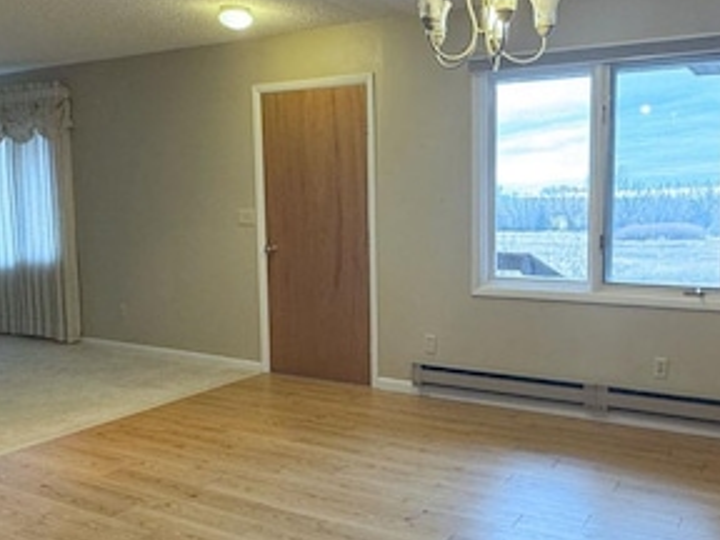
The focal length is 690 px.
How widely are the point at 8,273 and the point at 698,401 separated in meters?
5.76

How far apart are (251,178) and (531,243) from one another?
83.3 inches

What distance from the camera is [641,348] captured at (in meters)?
3.53

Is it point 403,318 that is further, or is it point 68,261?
point 68,261

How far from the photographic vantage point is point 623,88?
3.56 meters

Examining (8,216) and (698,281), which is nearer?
(698,281)

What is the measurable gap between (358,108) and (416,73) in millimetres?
464

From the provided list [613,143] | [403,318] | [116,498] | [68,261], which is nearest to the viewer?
[116,498]

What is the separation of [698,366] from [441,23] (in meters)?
2.16

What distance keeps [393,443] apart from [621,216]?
1.72m

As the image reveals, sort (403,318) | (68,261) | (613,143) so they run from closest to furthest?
(613,143), (403,318), (68,261)

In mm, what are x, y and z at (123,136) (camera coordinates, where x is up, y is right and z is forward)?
(1044, -1783, 5731)

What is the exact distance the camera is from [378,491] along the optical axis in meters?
2.92

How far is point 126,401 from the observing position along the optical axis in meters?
4.50

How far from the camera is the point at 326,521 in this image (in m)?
2.68

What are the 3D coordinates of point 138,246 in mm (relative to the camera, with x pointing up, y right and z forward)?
(188, -1691, 5786)

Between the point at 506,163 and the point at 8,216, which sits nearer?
the point at 506,163

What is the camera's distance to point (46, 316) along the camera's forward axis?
6.31 meters

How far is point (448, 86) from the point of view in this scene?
4065 millimetres

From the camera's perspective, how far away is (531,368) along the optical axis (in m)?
3.90

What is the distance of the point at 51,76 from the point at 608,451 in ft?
17.5

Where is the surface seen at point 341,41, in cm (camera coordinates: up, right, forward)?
(146, -9, 448)

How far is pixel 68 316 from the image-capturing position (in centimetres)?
618
